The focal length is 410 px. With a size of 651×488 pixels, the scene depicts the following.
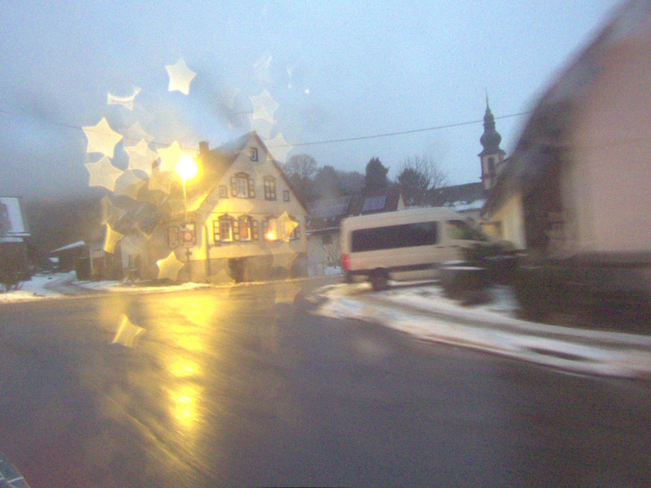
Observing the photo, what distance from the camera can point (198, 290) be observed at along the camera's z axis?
20.5 meters

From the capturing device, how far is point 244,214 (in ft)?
85.3

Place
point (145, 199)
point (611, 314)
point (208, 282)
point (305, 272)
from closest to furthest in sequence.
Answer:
1. point (611, 314)
2. point (208, 282)
3. point (305, 272)
4. point (145, 199)

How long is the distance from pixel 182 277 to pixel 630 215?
23.5 meters

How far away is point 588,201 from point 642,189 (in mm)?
710

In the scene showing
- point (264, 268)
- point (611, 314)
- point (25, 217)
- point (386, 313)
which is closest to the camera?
point (611, 314)

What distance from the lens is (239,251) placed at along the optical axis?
25.5 m

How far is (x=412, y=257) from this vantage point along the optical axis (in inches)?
536

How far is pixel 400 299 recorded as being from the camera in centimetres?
1175

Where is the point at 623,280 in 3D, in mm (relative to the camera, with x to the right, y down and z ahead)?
(4655, 555, 6635)

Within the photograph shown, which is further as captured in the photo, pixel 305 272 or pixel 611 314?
pixel 305 272

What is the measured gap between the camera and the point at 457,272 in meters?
9.78

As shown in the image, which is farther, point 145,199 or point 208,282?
point 145,199

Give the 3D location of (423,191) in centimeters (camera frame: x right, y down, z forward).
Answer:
(1434, -760, 6087)

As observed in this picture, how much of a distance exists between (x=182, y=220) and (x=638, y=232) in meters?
20.3

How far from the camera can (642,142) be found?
22.1 ft

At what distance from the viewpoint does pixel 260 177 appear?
27162 mm

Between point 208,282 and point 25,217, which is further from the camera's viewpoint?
point 25,217

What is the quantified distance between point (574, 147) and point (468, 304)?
3.65 meters

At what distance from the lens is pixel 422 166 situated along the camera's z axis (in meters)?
63.4

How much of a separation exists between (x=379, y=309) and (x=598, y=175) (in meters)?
5.19

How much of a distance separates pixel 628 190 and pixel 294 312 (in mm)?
7617

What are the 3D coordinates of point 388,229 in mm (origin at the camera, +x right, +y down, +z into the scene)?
(2115, -481, 13832)
